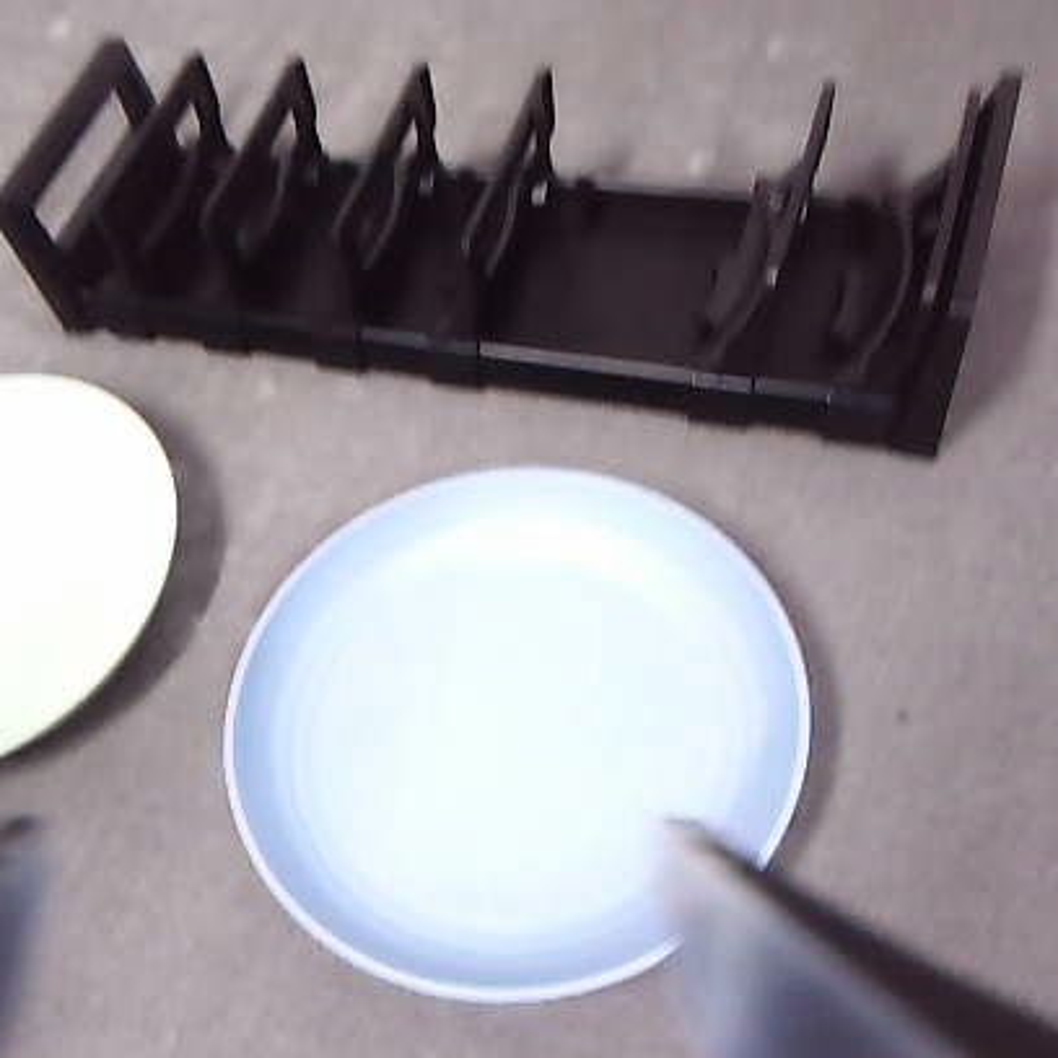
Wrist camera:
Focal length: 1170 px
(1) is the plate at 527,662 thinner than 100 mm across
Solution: no
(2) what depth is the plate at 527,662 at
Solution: I'd estimate 17.2 in.
